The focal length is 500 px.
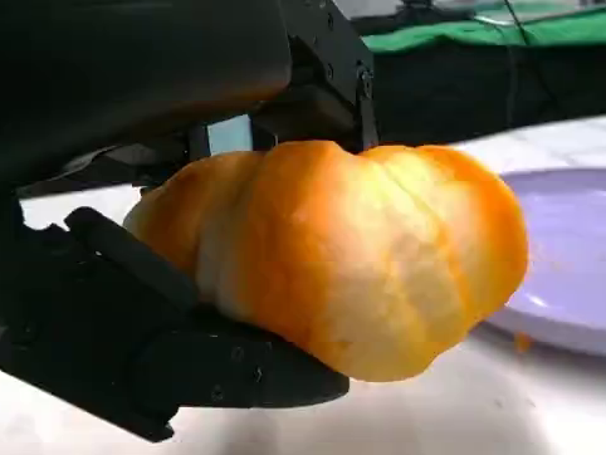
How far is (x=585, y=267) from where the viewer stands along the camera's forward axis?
0.26 m

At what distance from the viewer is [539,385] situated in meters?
0.19

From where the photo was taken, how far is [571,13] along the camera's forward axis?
82.9 centimetres

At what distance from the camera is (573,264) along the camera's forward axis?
266mm

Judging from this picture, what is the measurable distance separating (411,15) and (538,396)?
123.4 cm

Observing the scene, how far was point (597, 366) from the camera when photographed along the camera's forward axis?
0.634 feet

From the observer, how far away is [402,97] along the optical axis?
0.83 m

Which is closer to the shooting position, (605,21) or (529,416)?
(529,416)

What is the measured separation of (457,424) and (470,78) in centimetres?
75.7

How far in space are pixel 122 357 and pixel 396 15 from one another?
1.32 meters

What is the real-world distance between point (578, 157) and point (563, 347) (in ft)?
1.06

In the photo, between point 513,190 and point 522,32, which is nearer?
point 513,190

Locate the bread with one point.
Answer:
(343, 253)

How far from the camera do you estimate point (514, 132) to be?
565mm

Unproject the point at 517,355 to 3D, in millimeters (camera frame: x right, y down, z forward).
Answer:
(89, 53, 205)

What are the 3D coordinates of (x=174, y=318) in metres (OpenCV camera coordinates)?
(-0.023, 0.016, 0.089)

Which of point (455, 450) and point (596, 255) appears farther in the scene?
point (596, 255)

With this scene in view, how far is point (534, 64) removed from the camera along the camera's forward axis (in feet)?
2.68
